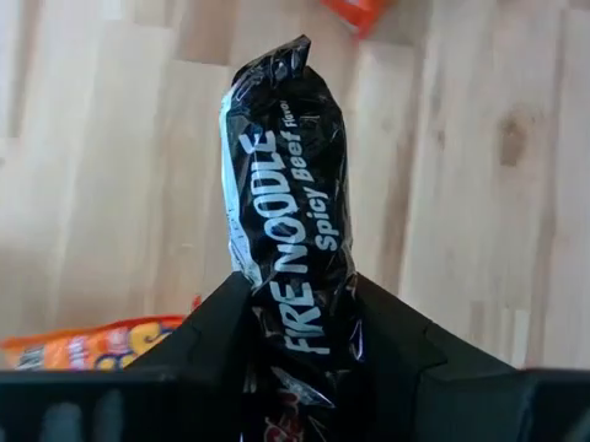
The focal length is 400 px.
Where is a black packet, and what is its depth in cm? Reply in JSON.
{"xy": [280, 116], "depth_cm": 8.9}
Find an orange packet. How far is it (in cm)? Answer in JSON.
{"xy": [103, 348], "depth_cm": 22.4}
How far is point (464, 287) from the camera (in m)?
0.260
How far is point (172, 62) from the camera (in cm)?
26.7
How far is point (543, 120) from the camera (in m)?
0.266
